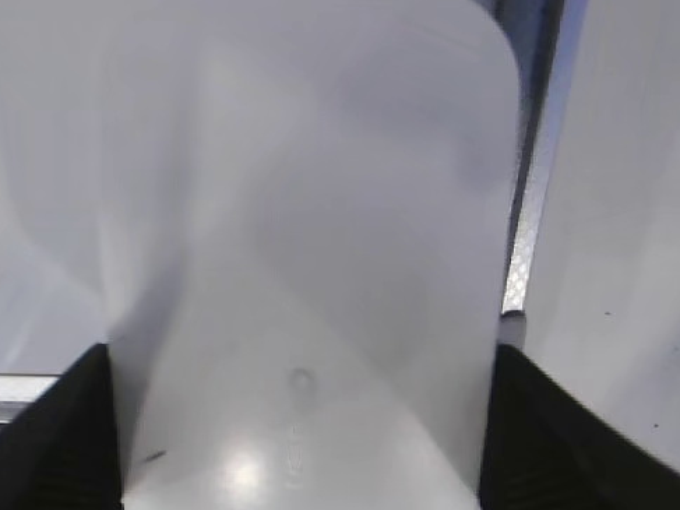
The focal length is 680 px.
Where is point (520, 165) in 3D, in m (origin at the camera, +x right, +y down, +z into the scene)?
(0.045, -0.022, 0.173)

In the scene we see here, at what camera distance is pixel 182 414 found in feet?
0.353

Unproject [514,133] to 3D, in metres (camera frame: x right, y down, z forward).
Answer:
(0.024, -0.017, 0.096)

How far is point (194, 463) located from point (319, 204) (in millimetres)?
48

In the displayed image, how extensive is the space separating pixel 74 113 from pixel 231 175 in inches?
3.63

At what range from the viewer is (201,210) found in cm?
9.7

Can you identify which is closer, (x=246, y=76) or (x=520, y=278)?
(x=246, y=76)

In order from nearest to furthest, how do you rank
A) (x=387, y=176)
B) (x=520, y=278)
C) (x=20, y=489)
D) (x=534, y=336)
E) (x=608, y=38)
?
1. (x=20, y=489)
2. (x=387, y=176)
3. (x=608, y=38)
4. (x=520, y=278)
5. (x=534, y=336)

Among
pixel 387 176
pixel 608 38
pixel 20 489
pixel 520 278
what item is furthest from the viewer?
pixel 520 278

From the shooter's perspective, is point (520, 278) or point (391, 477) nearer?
point (391, 477)

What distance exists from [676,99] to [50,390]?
158 mm

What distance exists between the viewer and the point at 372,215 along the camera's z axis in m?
0.098

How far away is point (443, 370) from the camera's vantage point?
0.108 metres

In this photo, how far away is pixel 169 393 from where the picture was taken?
0.349ft

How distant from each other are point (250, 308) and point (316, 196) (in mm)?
20

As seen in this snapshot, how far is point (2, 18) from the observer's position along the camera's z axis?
15.6cm

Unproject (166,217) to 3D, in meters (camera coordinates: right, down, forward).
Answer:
(-0.025, -0.005, 0.097)

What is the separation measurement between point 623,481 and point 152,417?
0.067 m

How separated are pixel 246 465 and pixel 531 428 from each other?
46mm

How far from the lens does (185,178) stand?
0.095m

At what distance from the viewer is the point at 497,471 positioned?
0.353 ft

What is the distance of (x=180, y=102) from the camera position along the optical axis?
9.2 centimetres

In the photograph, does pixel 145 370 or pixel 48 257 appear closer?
pixel 145 370
